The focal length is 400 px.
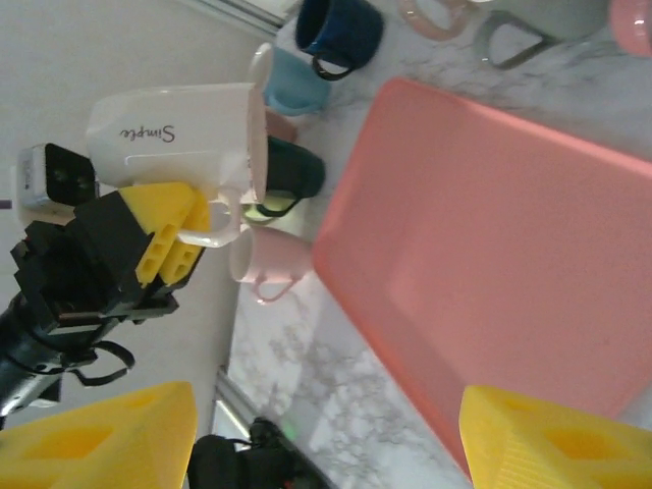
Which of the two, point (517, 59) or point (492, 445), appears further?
point (517, 59)

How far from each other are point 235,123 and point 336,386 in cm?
36.6

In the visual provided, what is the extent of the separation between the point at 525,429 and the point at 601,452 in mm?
13

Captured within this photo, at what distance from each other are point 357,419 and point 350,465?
0.054m

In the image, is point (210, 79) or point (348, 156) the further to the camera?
point (210, 79)

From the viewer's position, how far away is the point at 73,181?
10.78 inches

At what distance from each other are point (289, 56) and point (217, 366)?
2.024 ft

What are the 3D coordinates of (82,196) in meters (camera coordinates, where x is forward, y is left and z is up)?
(0.277, 0.170, 0.036)

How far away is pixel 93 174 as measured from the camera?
0.290 metres

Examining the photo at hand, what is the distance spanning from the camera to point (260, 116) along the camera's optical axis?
284 mm

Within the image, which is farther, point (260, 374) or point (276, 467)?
point (260, 374)

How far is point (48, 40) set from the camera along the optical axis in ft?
2.099

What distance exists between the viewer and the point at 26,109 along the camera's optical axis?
0.632 m

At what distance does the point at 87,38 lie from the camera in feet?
2.194

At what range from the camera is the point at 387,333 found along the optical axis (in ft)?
1.434

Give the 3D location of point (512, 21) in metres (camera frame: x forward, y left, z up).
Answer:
(0.274, -0.129, 0.156)

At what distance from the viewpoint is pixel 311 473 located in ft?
1.699
